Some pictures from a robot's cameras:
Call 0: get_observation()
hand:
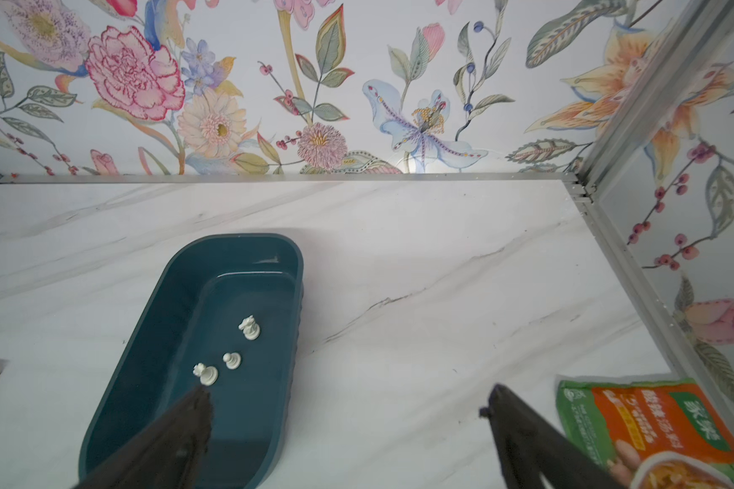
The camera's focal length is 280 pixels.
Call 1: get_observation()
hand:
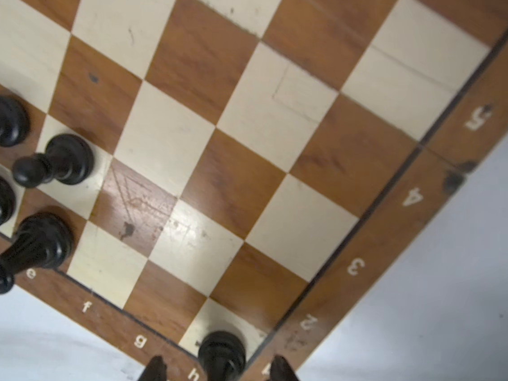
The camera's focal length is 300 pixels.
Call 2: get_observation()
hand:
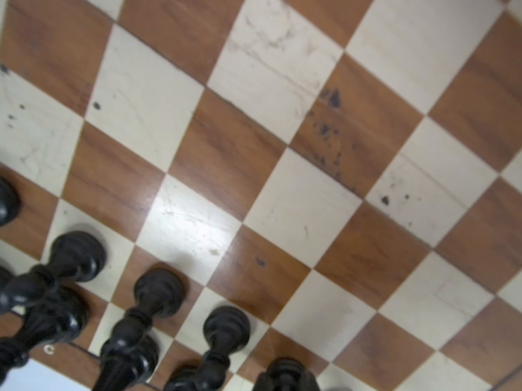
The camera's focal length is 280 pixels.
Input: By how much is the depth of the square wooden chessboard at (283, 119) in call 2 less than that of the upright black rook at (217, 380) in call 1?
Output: 2.5 cm
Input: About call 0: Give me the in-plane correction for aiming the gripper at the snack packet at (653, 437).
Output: 26.9 cm right, then 16.8 cm down
